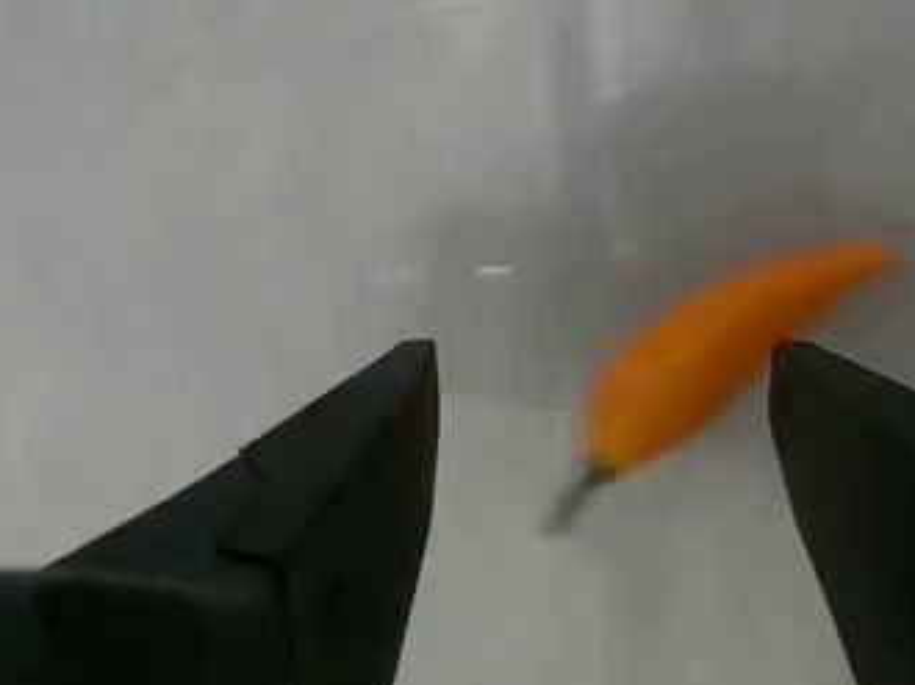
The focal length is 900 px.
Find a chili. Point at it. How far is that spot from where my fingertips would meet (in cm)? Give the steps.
Where the fingertips would meet: pixel (617, 393), depth ≈ 11.0 cm
Chili: pixel (719, 353), depth ≈ 12.6 cm
Ahead = object depth - fingertip depth = 12.6 - 11.0 = 1.6 cm
Right of the fingertips ≈ 1.6 cm
Down from the fingertips ≈ -0.3 cm
Straight-line distance = √(ahead² + right² + down²) = √(1.6² + 1.6² + (-0.3)²) = 2.3 cm
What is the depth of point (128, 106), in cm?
14.5
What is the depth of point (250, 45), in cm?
14.0
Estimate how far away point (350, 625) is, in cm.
7.0
